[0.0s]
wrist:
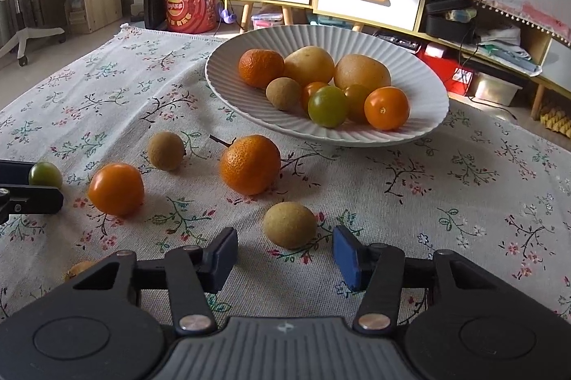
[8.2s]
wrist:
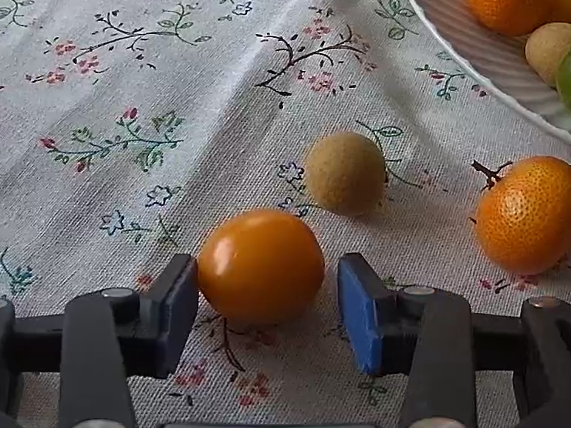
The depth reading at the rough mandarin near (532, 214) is 15 centimetres.
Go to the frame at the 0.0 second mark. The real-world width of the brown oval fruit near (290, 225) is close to 3 centimetres.
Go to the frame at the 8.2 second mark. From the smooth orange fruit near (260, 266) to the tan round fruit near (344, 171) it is 4 centimetres.
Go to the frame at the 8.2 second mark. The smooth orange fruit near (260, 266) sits 15 centimetres from the camera.
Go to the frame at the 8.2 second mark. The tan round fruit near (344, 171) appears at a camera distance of 17 centimetres.
